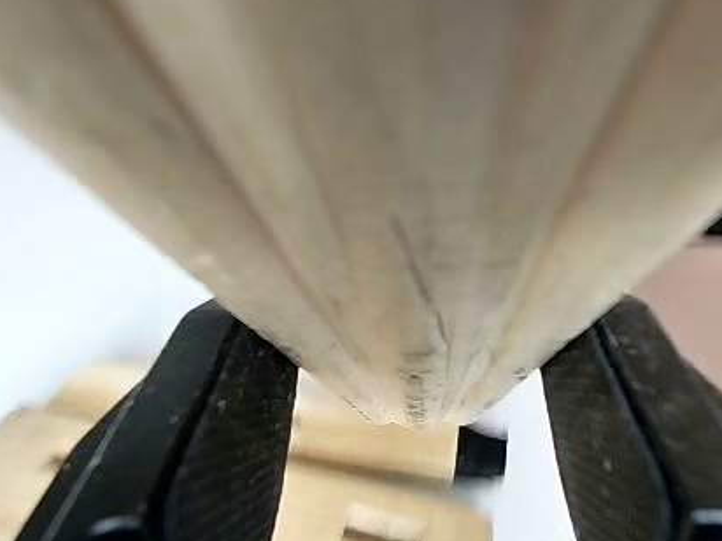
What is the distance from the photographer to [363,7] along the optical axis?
0.035m

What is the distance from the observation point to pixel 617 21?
1.35 inches

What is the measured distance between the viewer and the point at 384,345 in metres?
0.070

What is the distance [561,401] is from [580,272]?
28 millimetres

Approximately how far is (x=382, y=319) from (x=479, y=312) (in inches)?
0.46

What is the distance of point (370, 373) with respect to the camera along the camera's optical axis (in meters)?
0.080

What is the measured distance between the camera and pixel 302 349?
0.078 metres

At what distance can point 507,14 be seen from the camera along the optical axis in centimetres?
3.4

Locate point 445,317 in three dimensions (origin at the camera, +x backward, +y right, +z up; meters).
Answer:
(-0.063, 0.010, -0.006)

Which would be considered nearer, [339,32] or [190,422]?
[339,32]

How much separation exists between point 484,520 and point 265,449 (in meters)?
0.216

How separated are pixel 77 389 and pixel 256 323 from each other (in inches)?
9.73

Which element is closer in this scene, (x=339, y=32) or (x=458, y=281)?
(x=339, y=32)

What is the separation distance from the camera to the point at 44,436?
0.850 feet

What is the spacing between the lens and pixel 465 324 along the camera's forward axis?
6.4 centimetres

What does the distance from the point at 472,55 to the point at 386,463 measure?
0.274m

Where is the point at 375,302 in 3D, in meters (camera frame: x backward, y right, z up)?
(-0.062, 0.002, -0.004)

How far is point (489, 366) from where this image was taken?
0.248ft

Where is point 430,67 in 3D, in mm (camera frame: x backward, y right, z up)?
(-38, 5, 15)

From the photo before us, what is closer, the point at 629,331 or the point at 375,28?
the point at 375,28
